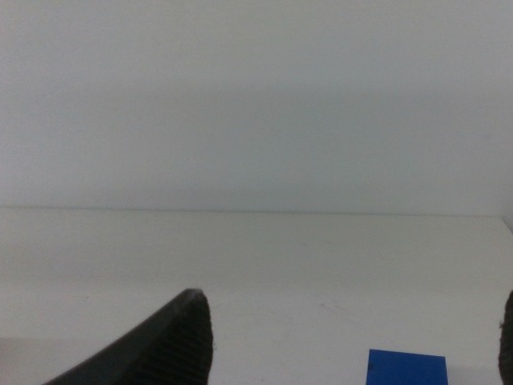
how much to move the arm left or right and up or down so it lines up with the blue cube
Give it in centimeters. Format: JSON Count right and up as positive. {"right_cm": 4.5, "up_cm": -15.1}
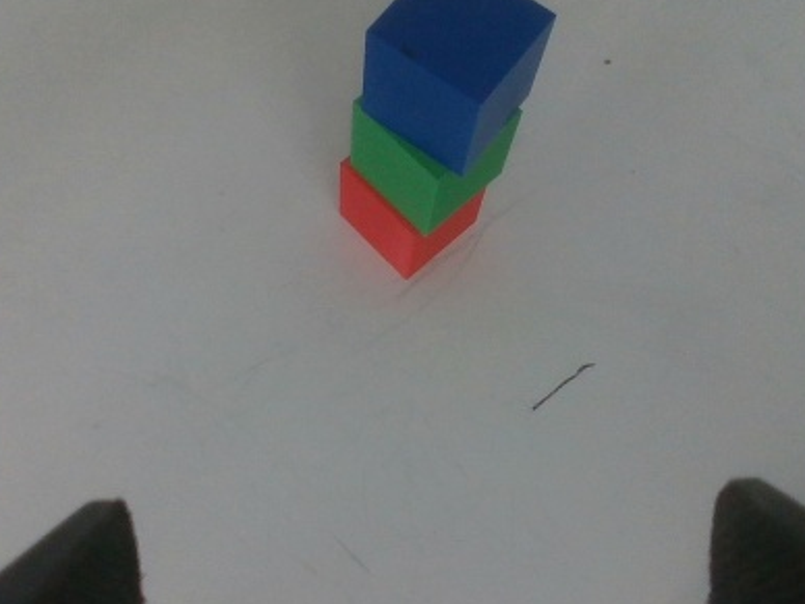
how much to move the arm left or right and up or down so it lines up with the blue cube at 457,61
Give it in centimeters. Format: JSON Count right and up as positive. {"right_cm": 1.6, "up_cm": 3.5}
